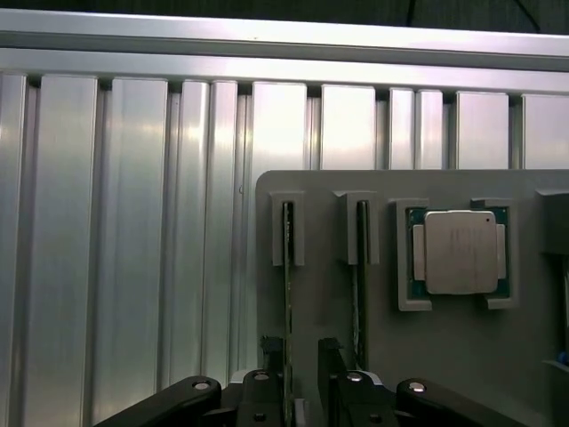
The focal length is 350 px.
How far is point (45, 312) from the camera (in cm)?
19.1
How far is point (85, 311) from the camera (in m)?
0.19
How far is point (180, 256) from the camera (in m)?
0.20
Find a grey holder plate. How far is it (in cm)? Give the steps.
Position in the image: (484, 353)
Endpoints: (258, 298), (561, 298)
Size in pixels = 561 − 258 = 303 px
Physical size ≈ 16.9 cm
Depth = focal length × physical size / size in pixels = 350 × 16.9 / 303 = 19.5 cm
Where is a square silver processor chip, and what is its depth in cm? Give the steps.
Position in the image: (460, 242)
Endpoints: (461, 211), (461, 294)
Size in pixels = 294 − 211 = 83 px
Physical size ≈ 4.2 cm
Depth = focal length × physical size / size in pixels = 350 × 4.2 / 83 = 17.7 cm
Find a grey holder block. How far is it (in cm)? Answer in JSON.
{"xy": [348, 199], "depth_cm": 17.0}
